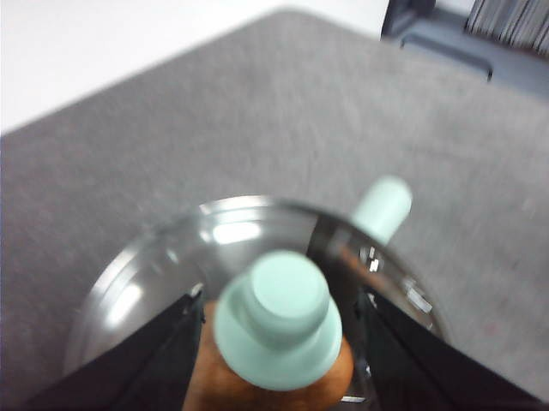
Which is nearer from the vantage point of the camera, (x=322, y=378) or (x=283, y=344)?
(x=283, y=344)

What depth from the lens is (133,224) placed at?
376mm

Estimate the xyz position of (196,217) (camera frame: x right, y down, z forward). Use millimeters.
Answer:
(-46, 7, 210)

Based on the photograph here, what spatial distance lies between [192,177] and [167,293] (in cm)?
26.4

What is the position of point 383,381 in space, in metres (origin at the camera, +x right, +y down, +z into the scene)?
(0.026, 0.045, 0.100)

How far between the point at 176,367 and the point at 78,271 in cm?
27.9

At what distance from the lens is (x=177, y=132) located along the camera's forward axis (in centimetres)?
48.0

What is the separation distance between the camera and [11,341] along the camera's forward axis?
29.0 centimetres

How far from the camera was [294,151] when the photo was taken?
48.5 centimetres

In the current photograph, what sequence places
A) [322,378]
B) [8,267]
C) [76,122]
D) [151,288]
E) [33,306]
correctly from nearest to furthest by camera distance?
[322,378] → [151,288] → [33,306] → [8,267] → [76,122]

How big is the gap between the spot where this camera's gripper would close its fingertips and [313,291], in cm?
1.6

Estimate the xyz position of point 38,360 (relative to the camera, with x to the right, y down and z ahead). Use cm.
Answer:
(-17.6, 11.2, 28.3)

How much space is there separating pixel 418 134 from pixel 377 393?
19.21 inches

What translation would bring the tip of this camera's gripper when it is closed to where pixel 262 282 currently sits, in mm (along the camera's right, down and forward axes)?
(-7, -3, 10)

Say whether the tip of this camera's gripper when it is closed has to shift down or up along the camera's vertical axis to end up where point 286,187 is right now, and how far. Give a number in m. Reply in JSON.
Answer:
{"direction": "up", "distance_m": 0.050}

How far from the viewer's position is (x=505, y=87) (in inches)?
26.12

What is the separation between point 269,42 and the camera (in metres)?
0.675

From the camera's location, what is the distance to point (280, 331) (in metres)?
0.130

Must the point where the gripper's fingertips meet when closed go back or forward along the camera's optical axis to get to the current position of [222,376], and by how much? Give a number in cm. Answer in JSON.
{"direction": "forward", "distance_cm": 2.8}

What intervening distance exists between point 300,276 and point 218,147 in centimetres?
35.7

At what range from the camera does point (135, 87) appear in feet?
1.750

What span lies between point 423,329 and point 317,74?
0.581 m

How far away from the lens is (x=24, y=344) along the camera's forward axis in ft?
0.949

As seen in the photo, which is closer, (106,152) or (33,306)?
(33,306)

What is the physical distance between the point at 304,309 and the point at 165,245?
9.3 centimetres

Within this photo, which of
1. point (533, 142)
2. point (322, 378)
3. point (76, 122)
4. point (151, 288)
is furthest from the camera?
point (533, 142)

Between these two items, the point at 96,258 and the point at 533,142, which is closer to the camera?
the point at 96,258
